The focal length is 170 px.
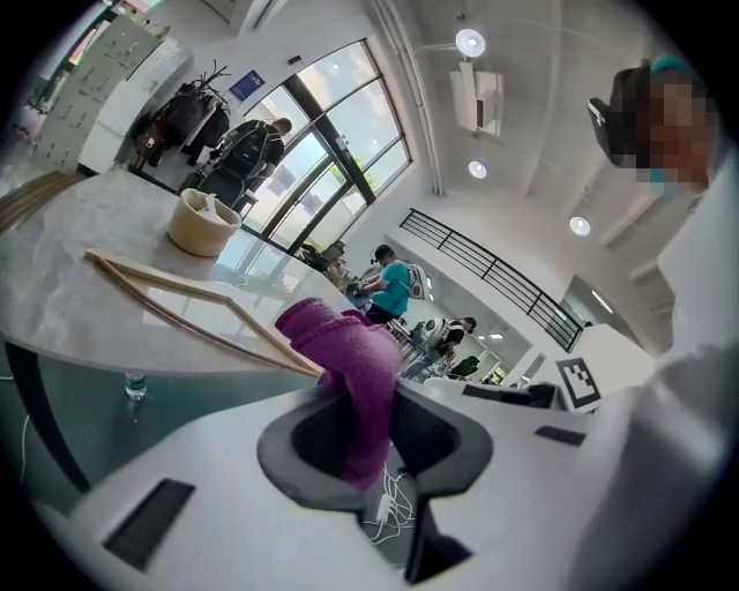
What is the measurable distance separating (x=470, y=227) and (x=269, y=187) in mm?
5186

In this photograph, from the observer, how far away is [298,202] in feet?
10.830

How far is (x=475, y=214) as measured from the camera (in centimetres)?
454.7

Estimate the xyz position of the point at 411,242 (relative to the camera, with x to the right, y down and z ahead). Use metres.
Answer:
(1.304, -1.588, 5.068)

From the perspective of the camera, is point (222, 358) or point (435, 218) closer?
point (222, 358)

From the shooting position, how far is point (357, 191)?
4120 millimetres

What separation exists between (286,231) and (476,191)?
18.918ft

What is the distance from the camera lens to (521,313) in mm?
3530

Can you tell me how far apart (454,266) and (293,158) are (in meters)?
4.539

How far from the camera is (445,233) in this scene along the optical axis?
4.816 metres

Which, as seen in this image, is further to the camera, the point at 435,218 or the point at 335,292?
the point at 435,218

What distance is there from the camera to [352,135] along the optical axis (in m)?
3.025

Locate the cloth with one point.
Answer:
(352,371)

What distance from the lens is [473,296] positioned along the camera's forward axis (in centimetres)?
414.4

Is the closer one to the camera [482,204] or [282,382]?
[282,382]

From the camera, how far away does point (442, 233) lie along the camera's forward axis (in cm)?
483.5

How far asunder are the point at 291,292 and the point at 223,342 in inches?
13.70

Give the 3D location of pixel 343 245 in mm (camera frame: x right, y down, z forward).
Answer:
(-570, -1150, 3884)
